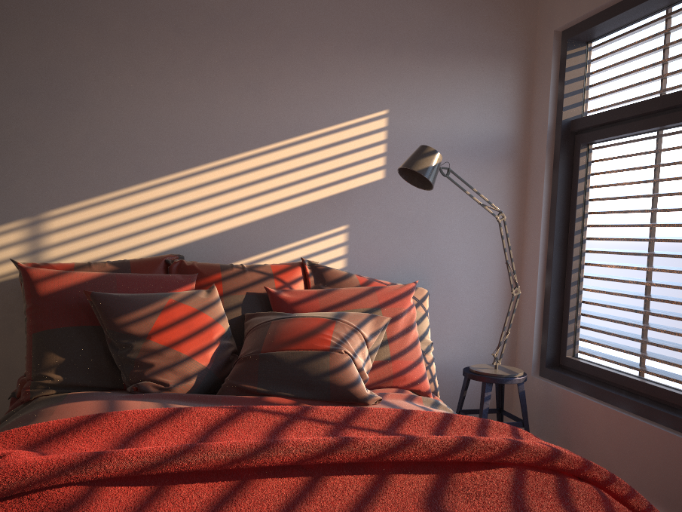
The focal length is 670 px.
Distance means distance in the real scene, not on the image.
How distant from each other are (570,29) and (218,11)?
1881 millimetres

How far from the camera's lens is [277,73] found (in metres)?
3.56

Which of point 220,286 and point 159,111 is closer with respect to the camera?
point 220,286

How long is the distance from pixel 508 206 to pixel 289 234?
1.31 meters

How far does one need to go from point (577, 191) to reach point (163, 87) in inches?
88.9

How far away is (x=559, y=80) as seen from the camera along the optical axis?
12.2 ft

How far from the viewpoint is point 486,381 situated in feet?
11.0

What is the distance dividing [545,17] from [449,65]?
620mm

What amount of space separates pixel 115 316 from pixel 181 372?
354 millimetres

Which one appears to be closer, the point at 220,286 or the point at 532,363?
the point at 220,286

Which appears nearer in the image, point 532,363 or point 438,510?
point 438,510

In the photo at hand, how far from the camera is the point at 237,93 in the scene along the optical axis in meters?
3.51

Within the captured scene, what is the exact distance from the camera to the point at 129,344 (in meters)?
2.60

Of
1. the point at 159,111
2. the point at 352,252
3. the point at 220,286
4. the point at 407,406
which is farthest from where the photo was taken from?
the point at 352,252

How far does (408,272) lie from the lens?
377cm

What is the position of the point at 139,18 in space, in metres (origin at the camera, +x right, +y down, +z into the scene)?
(-1.00, -1.18, 3.38)

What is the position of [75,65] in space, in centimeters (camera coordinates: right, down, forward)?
(-129, -92, 332)

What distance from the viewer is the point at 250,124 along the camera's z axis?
3.53 metres

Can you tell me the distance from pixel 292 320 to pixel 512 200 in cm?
175

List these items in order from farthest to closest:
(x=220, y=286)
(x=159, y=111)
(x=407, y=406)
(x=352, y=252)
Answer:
(x=352, y=252), (x=159, y=111), (x=220, y=286), (x=407, y=406)

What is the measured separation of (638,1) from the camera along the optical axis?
3.11 metres

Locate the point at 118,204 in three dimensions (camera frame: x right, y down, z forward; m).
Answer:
(-1.12, -0.26, 3.39)

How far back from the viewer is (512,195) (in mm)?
3911
